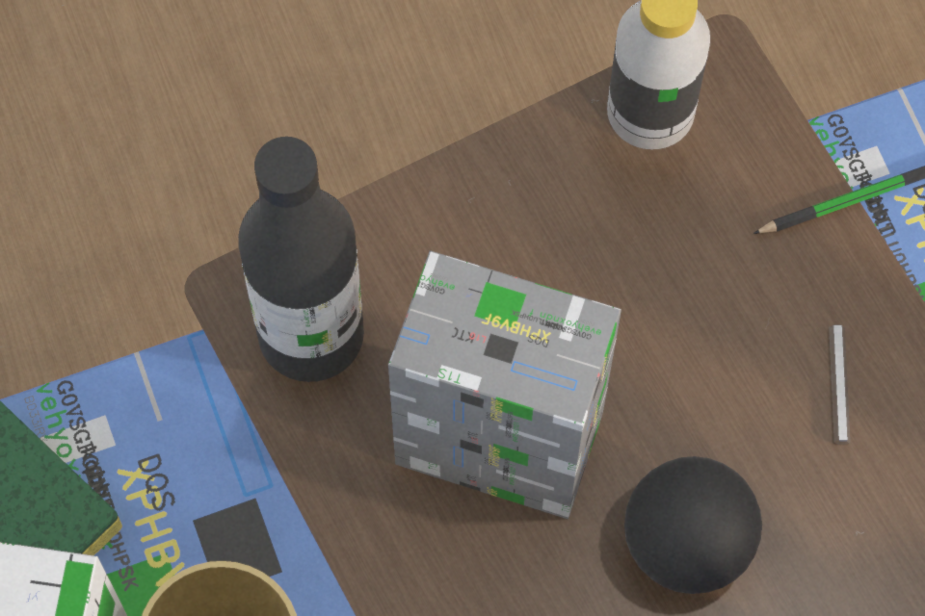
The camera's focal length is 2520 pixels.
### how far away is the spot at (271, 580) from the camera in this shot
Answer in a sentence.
The distance between the lens and the spot at (271, 580) is 4.1 ft.

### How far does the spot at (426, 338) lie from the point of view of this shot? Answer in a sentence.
In camera coordinates, the spot at (426, 338) has a depth of 4.1 ft.

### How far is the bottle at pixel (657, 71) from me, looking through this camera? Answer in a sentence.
The z-distance from the camera to the bottle at pixel (657, 71) is 4.5 ft.

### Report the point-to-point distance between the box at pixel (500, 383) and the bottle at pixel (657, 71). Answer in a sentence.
From the box at pixel (500, 383) to the bottle at pixel (657, 71) it is 0.8 ft.

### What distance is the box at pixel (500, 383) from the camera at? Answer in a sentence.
The box at pixel (500, 383) sits 4.0 ft from the camera.

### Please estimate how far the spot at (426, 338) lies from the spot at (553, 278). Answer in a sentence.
Taking depth into account, the spot at (426, 338) and the spot at (553, 278) are 0.7 ft apart.

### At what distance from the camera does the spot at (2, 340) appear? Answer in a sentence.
The picture puts the spot at (2, 340) at a depth of 7.9 ft.

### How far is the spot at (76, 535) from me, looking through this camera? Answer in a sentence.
The camera sees the spot at (76, 535) at a depth of 4.4 ft.

